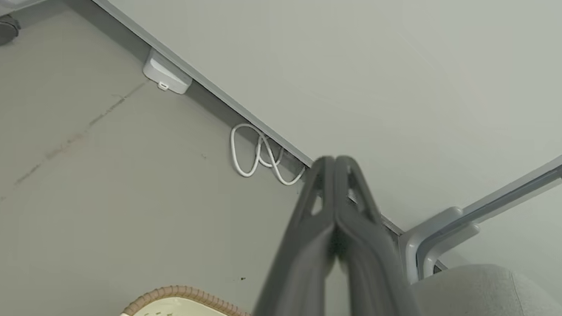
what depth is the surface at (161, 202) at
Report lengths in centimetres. approximately 65.2cm
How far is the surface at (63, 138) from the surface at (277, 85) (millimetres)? approximately 372mm
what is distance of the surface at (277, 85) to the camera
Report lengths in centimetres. approximately 74.8cm
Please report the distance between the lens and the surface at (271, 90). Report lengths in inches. approximately 29.9in
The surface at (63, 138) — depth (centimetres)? approximately 60.9cm
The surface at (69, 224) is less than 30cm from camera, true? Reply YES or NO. NO
